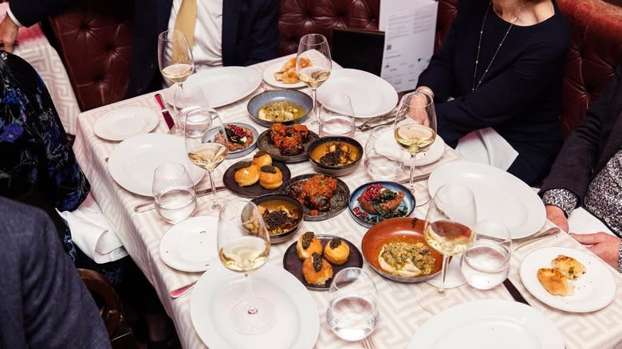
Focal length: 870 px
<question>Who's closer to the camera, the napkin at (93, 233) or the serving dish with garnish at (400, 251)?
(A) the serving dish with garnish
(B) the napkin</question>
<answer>(A)</answer>
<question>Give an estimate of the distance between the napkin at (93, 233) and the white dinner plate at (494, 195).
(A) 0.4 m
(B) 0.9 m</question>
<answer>(B)</answer>
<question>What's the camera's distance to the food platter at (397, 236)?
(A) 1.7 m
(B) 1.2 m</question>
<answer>(A)</answer>
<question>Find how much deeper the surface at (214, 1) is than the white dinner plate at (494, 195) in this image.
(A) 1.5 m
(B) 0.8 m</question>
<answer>(B)</answer>
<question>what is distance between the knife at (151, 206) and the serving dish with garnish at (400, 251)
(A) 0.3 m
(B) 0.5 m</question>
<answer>(B)</answer>
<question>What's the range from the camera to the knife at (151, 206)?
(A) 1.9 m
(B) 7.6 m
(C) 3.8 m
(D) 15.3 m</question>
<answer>(A)</answer>
